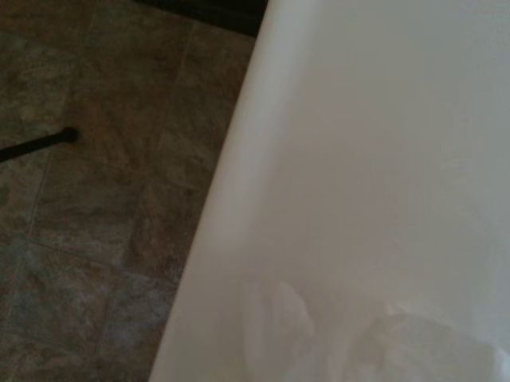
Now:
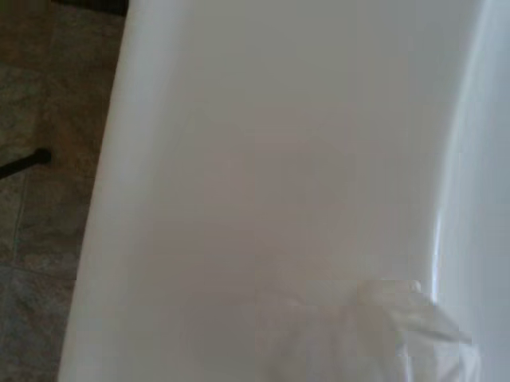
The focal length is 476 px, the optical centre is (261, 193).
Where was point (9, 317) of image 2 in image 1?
[20, 289]
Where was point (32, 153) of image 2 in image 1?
[59, 131]
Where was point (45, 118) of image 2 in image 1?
[75, 99]
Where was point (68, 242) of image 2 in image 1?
[85, 221]
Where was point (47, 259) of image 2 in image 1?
[63, 236]
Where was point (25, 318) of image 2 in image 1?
[35, 291]
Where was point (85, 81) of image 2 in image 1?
[118, 67]
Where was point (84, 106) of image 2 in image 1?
[114, 91]
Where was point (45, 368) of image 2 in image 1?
[48, 342]
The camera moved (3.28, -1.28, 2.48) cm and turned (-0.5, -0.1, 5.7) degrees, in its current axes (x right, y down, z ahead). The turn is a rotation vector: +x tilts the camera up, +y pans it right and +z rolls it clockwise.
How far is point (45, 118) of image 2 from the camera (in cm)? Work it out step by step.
Same point in image 1: (75, 99)
Lens distortion: small
Without the rotation = (75, 99) rotated by (0.5, 0.1, -5.7) degrees = (67, 114)
Shift in x = 67 - 45 = 22 px
Pixels from centre = 67 - 261 = -194 px
Depth = (focal length * move right - pixels from centre * move ahead) / shift = (476 * 3.28 - (-194) * 2.48) / 22 = (1561.28 - (-481.12)) / 22 = 2042.4 / 22 = 92.8 cm
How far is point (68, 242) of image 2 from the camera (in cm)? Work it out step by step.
Same point in image 1: (85, 221)
Lens distortion: small
Without the rotation = (85, 221) rotated by (0.5, 0.1, -5.7) degrees = (89, 234)
Shift in x = 89 - 68 = 21 px
Pixels from centre = 89 - 261 = -172 px
Depth = (focal length * move right - pixels from centre * move ahead) / shift = (476 * 3.28 - (-172) * 2.48) / 21 = (1561.28 - (-426.56)) / 21 = 1987.84 / 21 = 94.7 cm
